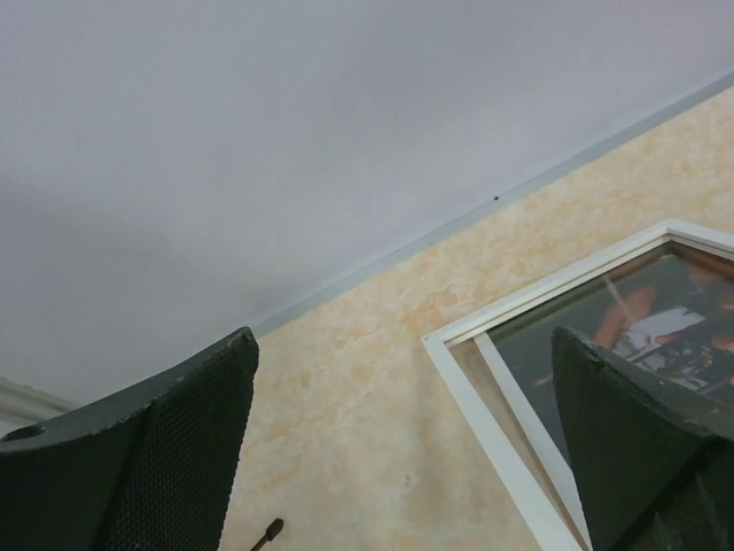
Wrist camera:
The camera sees the point at 692,489 at a depth of 71 mm.
The vector from the point at 32,36 to the point at 359,149 has a length of 288 mm.
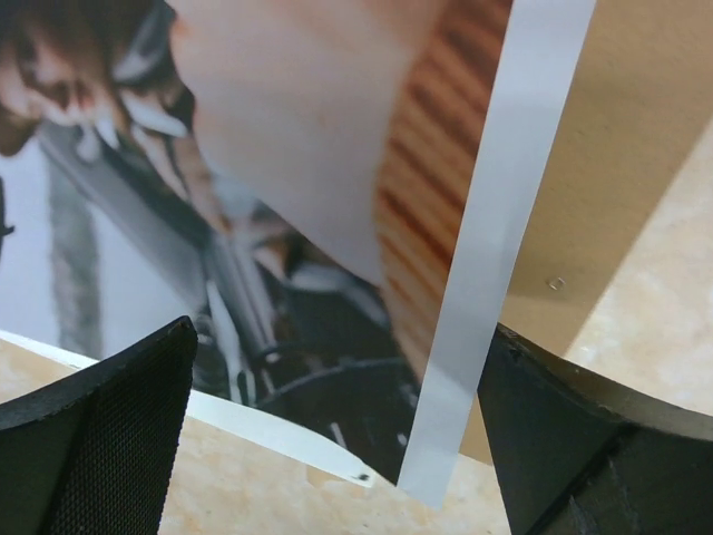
The camera sees the point at 697,268 at a depth of 149 mm.
The vector from the point at 646,271 to the point at 223,244 has a length of 142 mm.
